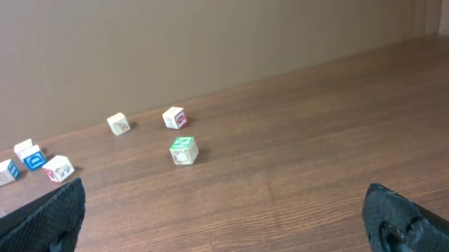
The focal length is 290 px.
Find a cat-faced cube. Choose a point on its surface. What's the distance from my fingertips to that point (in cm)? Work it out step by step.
Where the fingertips would meet: at (223, 197), depth ≈ 9.5 cm
Cat-faced cube: at (58, 168), depth ≈ 46.0 cm
Ahead = object depth − fingertip depth = 46.0 − 9.5 = 36.5 cm
Right of the fingertips ≈ -26.6 cm
Down from the fingertips ≈ 9.0 cm
Distance = √(ahead² + right² + down²) = √(36.5² + (-26.6)² + 9.0²) = 46.1 cm
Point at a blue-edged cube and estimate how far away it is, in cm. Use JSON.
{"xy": [34, 159], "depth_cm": 52.3}
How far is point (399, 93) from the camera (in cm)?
46.2
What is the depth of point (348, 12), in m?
0.61
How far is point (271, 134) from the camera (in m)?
0.45
